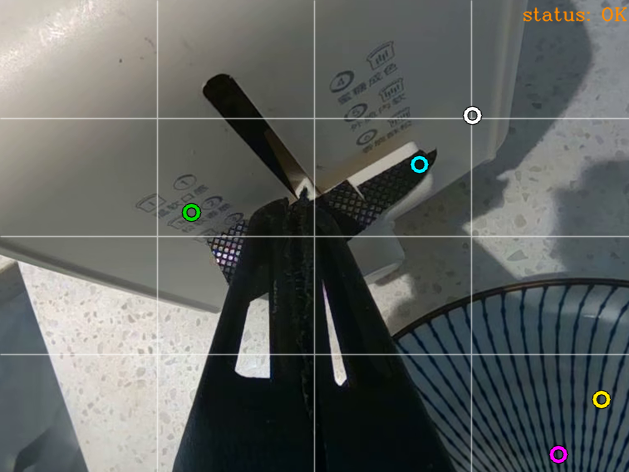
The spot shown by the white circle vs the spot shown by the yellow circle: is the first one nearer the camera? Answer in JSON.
{"answer": true}
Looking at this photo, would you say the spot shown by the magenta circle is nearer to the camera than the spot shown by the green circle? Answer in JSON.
{"answer": false}
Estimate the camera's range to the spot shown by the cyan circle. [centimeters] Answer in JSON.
{"answer_cm": 12.2}
